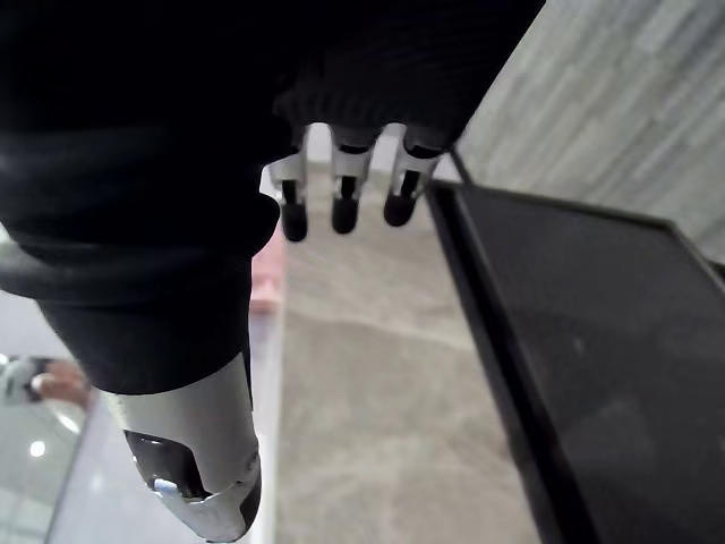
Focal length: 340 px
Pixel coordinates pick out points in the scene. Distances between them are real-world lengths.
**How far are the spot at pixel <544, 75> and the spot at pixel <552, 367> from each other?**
It's about 42.7 inches.

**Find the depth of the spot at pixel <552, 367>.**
Looks like 11.6 inches.

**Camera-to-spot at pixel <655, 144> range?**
The camera is 27.9 inches from the spot at pixel <655, 144>.

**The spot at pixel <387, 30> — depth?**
2.1 inches, roughly.

